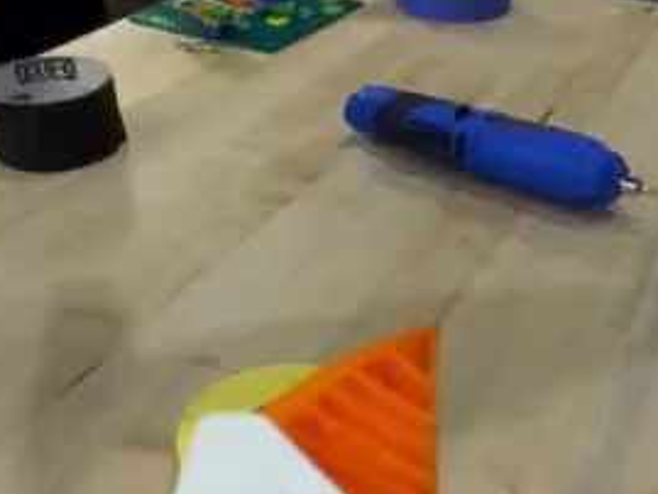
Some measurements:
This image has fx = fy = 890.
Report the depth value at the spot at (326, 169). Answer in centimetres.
61.3 cm

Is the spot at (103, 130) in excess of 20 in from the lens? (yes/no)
yes

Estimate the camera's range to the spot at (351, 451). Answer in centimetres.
15.6 cm

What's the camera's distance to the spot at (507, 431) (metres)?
0.395 m

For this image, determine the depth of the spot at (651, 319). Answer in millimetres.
462 mm

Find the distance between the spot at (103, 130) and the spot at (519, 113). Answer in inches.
12.0 in

